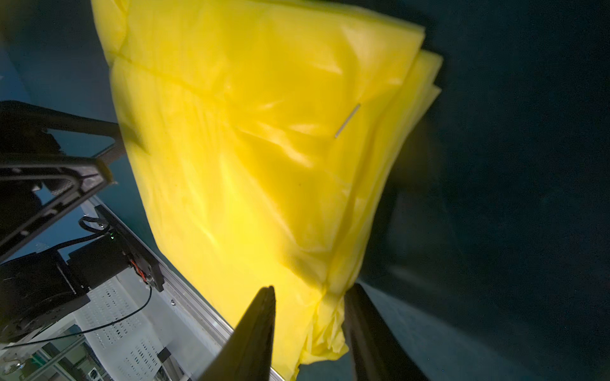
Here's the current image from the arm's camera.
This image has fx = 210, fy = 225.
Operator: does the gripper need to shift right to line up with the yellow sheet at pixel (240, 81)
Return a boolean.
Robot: False
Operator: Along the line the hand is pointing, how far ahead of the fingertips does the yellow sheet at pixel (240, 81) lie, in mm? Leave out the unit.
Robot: 19
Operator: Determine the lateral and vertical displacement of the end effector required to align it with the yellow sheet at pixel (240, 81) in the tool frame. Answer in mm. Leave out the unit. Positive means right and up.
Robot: [-23, 85]
